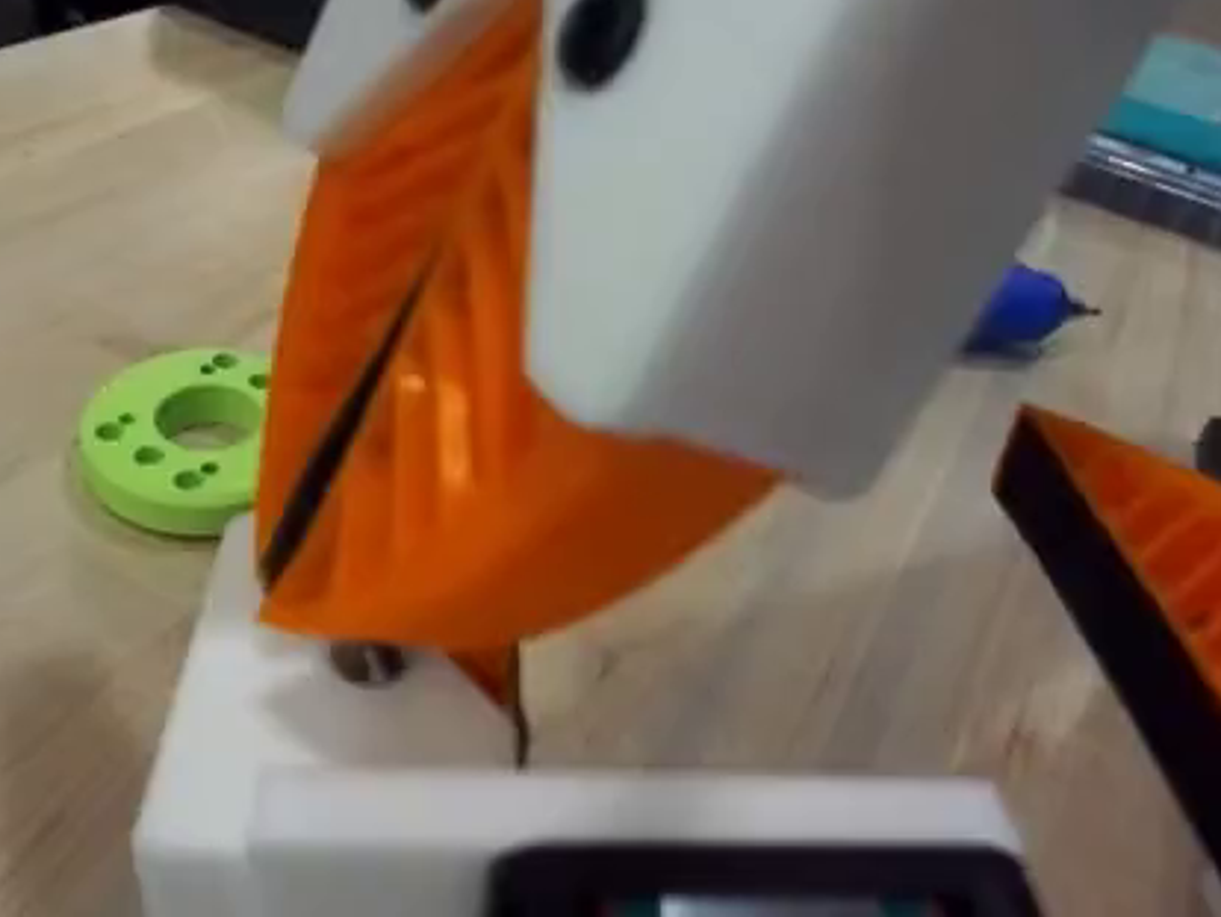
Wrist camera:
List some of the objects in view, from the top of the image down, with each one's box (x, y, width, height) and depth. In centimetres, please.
- blue glue bottle: [964, 262, 136, 95]; 53.0 cm
- green plastic ring: [77, 348, 194, 189]; 37.4 cm

